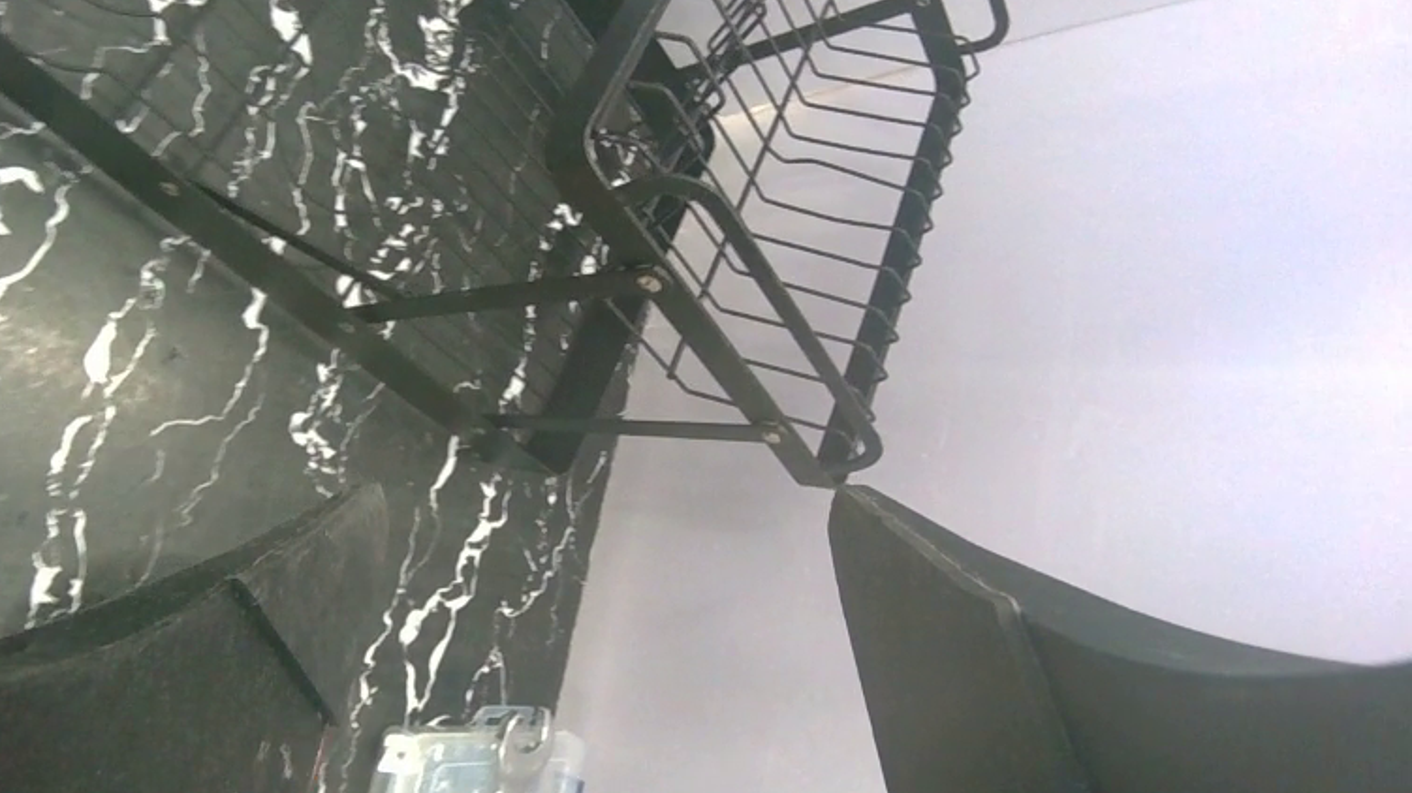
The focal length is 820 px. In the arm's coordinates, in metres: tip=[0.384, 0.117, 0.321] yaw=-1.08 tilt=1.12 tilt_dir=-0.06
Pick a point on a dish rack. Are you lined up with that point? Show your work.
Dish rack: pixel (623, 198)
Going straight down, the gripper lands at: (80, 438)
Gap right in the image: about 0.074 m
Gap up in the image: about 0.075 m
Image right, in the arm's axes = (cos(yaw), sin(yaw)) = (cos(-1.08), sin(-1.08)) = (0.471, -0.882)
Image up, in the arm's axes = (-sin(yaw), cos(yaw)) = (0.882, 0.471)
Move = gap right * image right + gap up * image up = 0.074 * (0.471, -0.882) + 0.075 * (0.882, 0.471) = (0.101, -0.030) m
New position = tip + move = (0.384, 0.117) + (0.101, -0.030) = (0.485, 0.087) m
Length of the move = sqrt(0.101^2 + (-0.030)^2) = 0.105 m
Lined up (within 0.02 m)? 0.105 >= 0.02, so no
